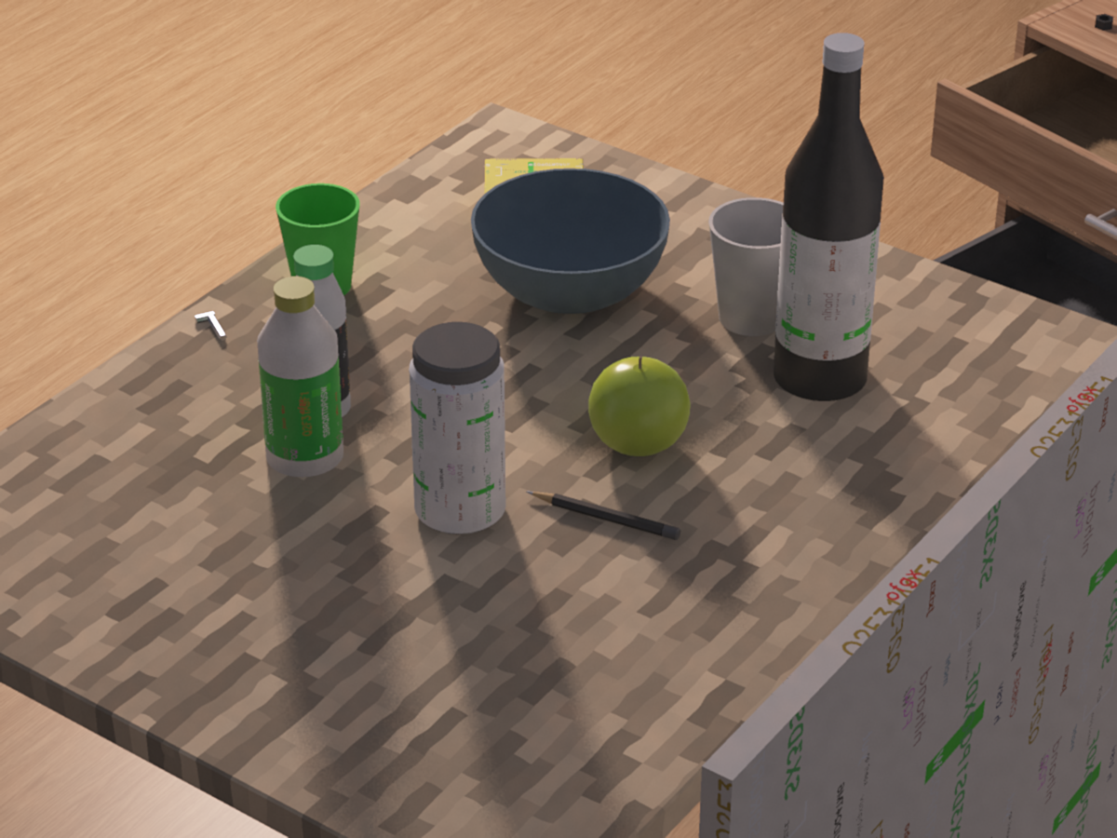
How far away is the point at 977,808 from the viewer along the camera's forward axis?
1.886 meters

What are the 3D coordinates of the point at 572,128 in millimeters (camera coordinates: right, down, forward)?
(21, -423, 3962)

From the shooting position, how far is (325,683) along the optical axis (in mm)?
1891

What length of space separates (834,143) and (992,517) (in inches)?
17.49

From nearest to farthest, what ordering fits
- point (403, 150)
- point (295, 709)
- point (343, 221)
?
point (295, 709) < point (343, 221) < point (403, 150)

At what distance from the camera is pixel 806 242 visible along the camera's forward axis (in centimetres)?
208.6

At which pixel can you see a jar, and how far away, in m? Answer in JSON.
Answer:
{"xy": [458, 427], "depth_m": 1.961}

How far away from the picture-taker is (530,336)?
2.239 metres

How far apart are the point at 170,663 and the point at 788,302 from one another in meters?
0.569

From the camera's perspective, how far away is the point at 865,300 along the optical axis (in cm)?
212.3

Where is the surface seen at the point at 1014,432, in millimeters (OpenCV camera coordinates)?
(358, 11, 2132)

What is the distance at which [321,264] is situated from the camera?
2.066 metres

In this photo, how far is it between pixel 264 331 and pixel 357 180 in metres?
1.831

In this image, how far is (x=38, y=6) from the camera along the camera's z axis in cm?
426.8

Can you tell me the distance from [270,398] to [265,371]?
23 millimetres

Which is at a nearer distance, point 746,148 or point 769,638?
point 769,638

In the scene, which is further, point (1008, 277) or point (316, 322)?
point (1008, 277)

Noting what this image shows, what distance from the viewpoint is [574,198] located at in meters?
2.332

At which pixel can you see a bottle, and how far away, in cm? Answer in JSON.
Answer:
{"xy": [300, 384], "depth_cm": 203.3}
